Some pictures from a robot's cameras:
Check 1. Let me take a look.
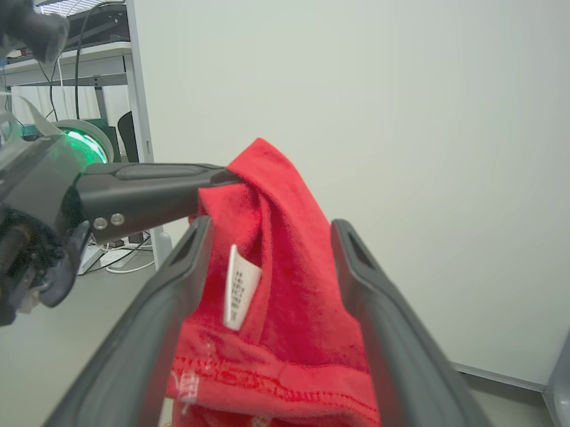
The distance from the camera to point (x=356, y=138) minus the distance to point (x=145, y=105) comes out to -6.3 inches.
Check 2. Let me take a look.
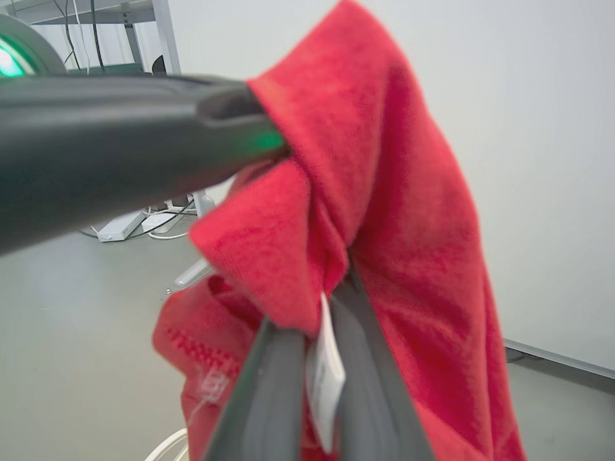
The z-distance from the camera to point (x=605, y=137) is 14.4 inches.
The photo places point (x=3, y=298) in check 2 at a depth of 34.0 inches.
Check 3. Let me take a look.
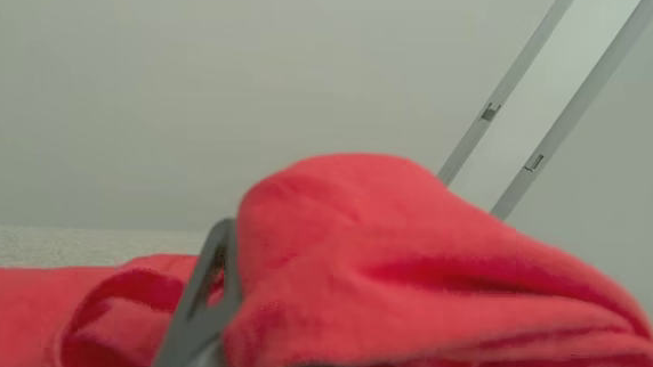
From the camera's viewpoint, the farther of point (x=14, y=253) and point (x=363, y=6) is point (x=363, y=6).
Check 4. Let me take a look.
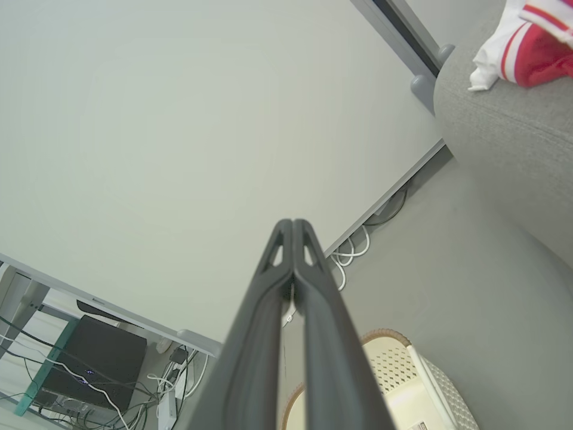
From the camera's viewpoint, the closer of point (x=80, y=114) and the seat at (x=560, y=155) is the seat at (x=560, y=155).
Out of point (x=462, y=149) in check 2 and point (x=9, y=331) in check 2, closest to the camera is point (x=462, y=149) in check 2.
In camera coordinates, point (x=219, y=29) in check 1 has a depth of 23.0 inches.
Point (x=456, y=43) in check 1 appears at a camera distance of 17.8 inches.
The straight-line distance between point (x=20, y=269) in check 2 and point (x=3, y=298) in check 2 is 5.7 inches.
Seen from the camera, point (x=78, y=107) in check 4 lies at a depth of 22.7 inches.
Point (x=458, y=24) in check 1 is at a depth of 17.4 inches.
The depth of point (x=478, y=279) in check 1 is 21.8 inches.
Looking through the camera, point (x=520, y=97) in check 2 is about 15.5 inches away.
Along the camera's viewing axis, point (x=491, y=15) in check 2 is 14.5 inches out.
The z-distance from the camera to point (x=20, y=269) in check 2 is 38.6 inches.
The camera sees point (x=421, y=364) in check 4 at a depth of 14.2 inches.
